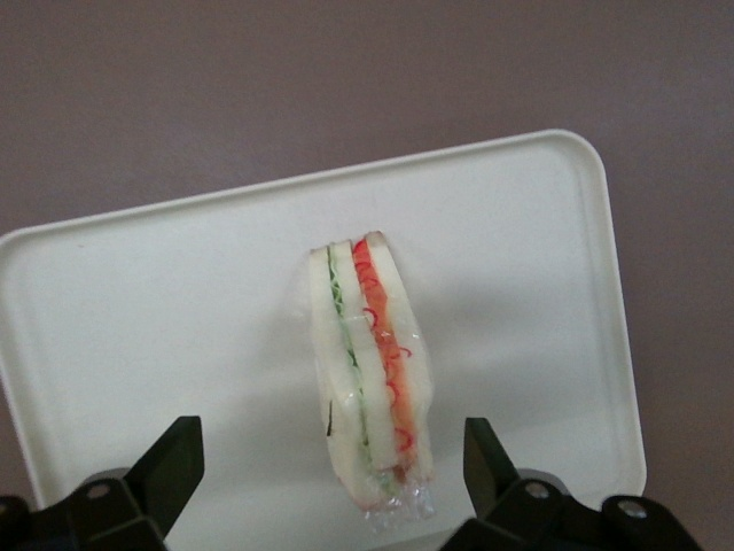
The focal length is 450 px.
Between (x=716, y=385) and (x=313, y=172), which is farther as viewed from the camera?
(x=716, y=385)

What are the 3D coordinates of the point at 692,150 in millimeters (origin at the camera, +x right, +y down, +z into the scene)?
(218, -88, 299)

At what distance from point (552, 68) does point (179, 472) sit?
0.303m

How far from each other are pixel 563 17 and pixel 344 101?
15.2cm

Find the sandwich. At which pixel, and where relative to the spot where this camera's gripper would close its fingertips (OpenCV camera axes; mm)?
[369,373], offset (12, -8, 51)

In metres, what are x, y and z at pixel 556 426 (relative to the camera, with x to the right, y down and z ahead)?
(0.127, 0.099, 0.302)

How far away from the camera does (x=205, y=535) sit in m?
0.282

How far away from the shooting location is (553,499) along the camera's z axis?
10.0 cm

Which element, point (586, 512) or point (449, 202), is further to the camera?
point (449, 202)

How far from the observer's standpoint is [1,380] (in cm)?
25.6

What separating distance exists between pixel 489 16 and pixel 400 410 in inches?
9.67

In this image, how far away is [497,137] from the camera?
28.5 cm

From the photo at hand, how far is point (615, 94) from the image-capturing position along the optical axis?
291 millimetres

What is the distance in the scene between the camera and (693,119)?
0.976ft

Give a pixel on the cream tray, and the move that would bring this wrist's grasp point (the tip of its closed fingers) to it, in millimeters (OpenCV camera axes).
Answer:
(172, 299), offset (-108, -42, 106)

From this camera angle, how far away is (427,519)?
11.69 inches

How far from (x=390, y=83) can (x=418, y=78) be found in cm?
1.8

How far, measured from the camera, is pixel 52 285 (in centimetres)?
26.1

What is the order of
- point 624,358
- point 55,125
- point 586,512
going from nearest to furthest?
point 586,512, point 55,125, point 624,358
